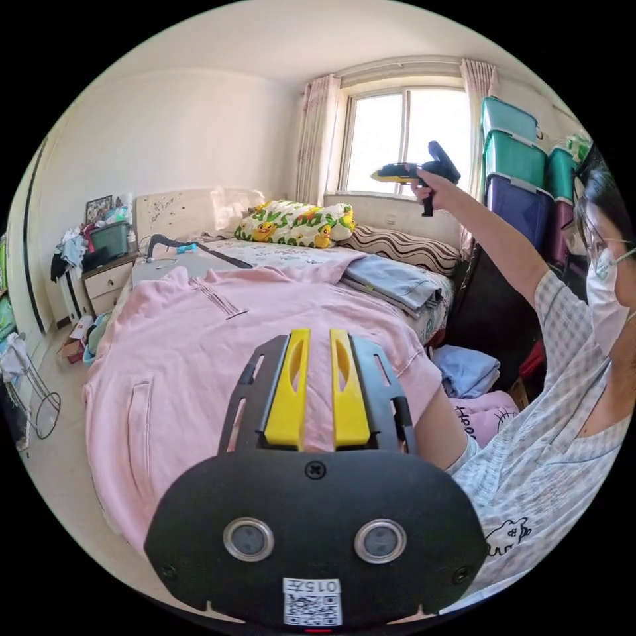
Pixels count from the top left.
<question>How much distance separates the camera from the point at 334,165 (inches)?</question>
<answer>Somewhere near 86.0 in.</answer>
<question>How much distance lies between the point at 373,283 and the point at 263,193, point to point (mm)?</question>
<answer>approx 2912 mm</answer>
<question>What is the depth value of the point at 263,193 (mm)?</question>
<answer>Depth: 2570 mm.</answer>
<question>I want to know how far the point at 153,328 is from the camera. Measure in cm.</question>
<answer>The camera is 38.0 cm from the point at 153,328.</answer>
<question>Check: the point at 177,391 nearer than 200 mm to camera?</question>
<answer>No</answer>
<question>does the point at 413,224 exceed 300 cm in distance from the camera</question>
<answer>No</answer>
